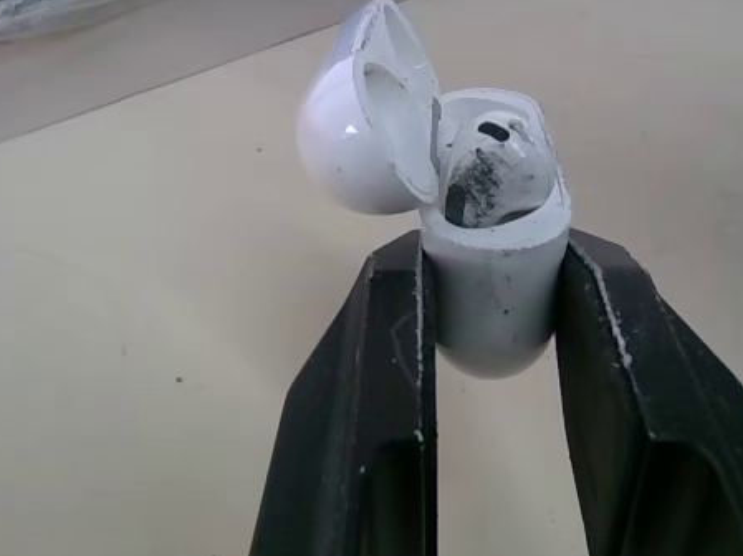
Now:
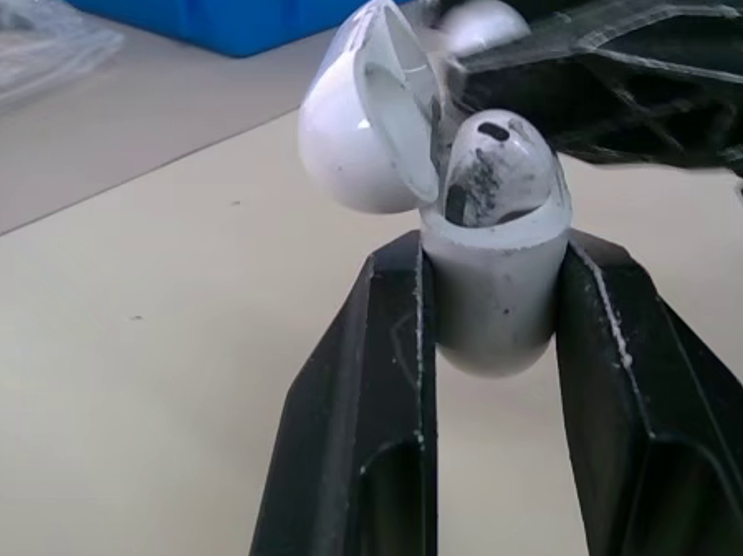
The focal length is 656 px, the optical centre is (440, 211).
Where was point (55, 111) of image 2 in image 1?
[190, 1]
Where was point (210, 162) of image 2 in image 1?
[323, 41]
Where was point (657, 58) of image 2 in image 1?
moved
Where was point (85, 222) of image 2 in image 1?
[217, 81]
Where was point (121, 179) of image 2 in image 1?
[246, 51]
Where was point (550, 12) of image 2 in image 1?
out of view
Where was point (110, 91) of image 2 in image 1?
out of view
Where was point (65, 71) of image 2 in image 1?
out of view
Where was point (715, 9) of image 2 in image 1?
moved
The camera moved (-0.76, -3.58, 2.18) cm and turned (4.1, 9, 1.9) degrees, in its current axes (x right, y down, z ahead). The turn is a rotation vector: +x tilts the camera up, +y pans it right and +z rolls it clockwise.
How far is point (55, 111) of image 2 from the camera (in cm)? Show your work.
In image 1: (190, 1)
Lens distortion: small
With the camera's turn undone = (190, 1) rotated by (-4.1, -9, -1.9) degrees = (63, 48)
Disparity in y = 48 - 111 = -63 px
Pixels from centre = 48 - 211 = -163 px
Depth = (focal length · move down - pixels from centre · move ahead) / disparity = (656 · (-3.58) - (-163) · 2.18) / (-63) = (-2348.48 - (-355.34)) / (-63) = -1993.14 / (-63) = 31.6 cm
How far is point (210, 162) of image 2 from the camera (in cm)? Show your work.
In image 1: (323, 41)
Lens distortion: small
With the camera's turn undone = (323, 41) rotated by (-4.1, -9, -1.9) degrees = (210, 90)
Disparity in y = 90 - 162 = -72 px
Pixels from centre = 90 - 211 = -121 px
Depth = (focal length · move down - pixels from centre · move ahead) / disparity = (656 · (-3.58) - (-121) · 2.18) / (-72) = (-2348.48 - (-263.78)) / (-72) = -2084.7 / (-72) = 29.0 cm
